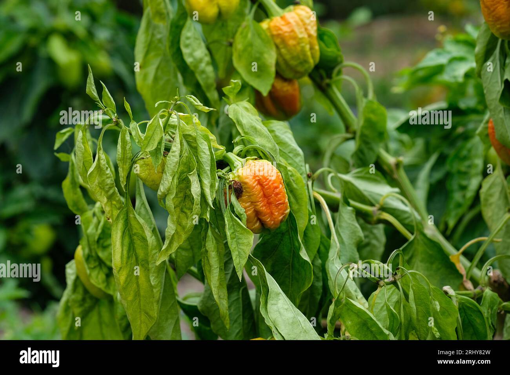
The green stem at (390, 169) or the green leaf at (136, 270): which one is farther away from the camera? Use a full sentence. Between the green stem at (390, 169) and the green leaf at (136, 270), the object deeper in the scene is the green stem.
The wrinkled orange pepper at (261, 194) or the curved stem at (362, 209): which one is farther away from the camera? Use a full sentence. Between the wrinkled orange pepper at (261, 194) and the curved stem at (362, 209), the object deeper in the scene is the curved stem.
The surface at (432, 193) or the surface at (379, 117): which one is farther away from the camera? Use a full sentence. Between the surface at (432, 193) and the surface at (379, 117), the object deeper in the scene is the surface at (432, 193).
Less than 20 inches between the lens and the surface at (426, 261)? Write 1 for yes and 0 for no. 0
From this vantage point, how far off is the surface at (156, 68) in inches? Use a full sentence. The surface at (156, 68) appears at a camera distance of 41.2 inches.
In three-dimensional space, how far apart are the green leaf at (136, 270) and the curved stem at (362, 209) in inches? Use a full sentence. The straight-line distance between the green leaf at (136, 270) and the curved stem at (362, 209) is 12.2 inches.
